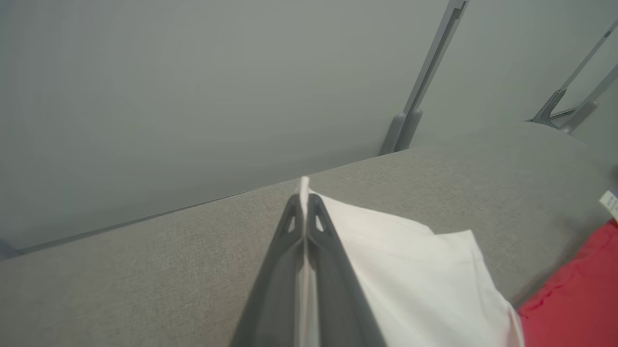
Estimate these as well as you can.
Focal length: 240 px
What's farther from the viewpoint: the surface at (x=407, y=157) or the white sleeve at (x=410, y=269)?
the surface at (x=407, y=157)
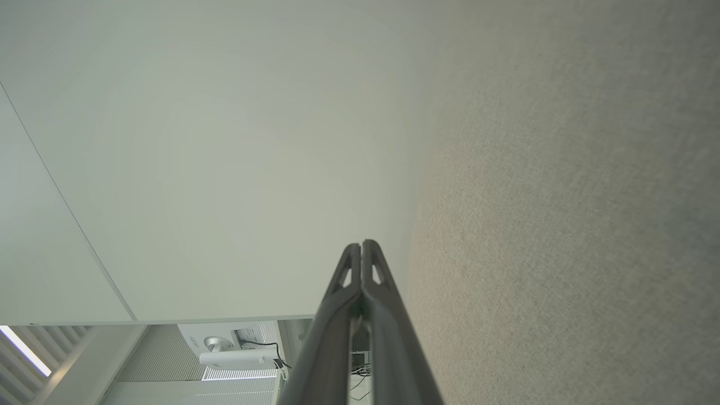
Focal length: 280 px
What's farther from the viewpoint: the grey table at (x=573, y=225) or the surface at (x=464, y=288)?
the surface at (x=464, y=288)
